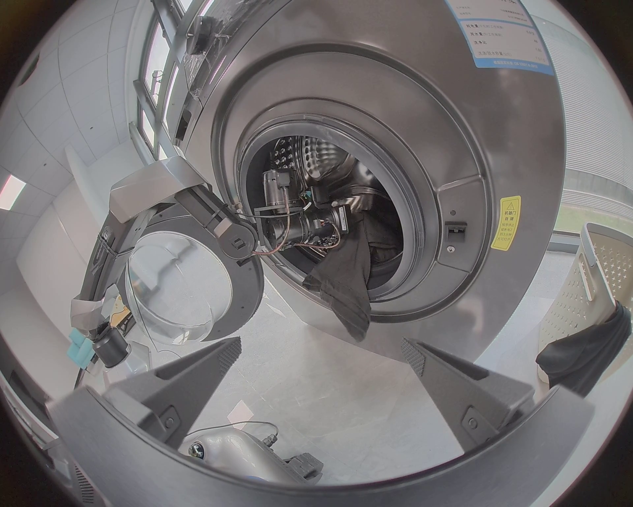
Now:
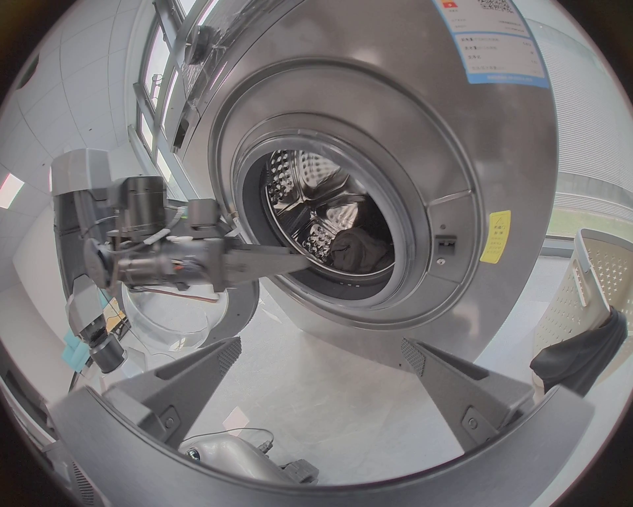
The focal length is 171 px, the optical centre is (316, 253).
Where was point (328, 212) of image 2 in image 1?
[333, 204]
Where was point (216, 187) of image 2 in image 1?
[220, 179]
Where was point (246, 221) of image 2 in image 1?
[250, 212]
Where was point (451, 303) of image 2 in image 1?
[460, 293]
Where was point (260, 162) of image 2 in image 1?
[264, 151]
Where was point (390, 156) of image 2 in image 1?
[398, 140]
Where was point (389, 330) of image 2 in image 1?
[396, 322]
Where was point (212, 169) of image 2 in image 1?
[215, 160]
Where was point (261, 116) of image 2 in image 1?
[266, 103]
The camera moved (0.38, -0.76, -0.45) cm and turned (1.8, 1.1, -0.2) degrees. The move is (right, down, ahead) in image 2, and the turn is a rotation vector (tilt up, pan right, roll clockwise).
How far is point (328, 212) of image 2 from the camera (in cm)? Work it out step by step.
In image 1: (333, 204)
Lens distortion: small
Without the rotation = (333, 204) rotated by (-1.8, -1.1, 0.2) degrees = (330, 210)
Parallax in x = 330 − 328 = 2 px, too small to triangulate
Depth by eye ≈ 58.9 cm
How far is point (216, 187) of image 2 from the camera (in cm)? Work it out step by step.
In image 1: (220, 179)
Lens distortion: too large to triangulate
Depth by eye ≈ 30.8 cm
